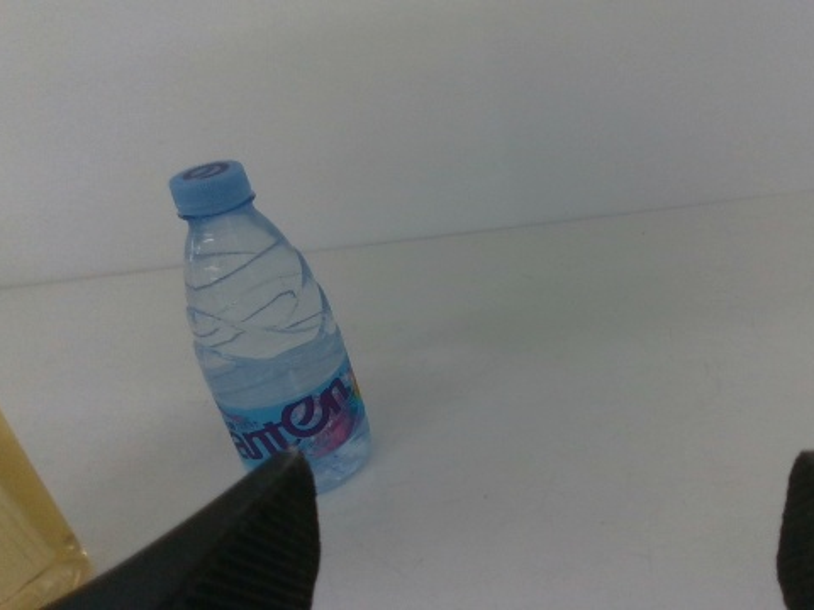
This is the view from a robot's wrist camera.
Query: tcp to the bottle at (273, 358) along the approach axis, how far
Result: 21.3 cm.
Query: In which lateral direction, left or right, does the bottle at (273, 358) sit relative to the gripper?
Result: Left.
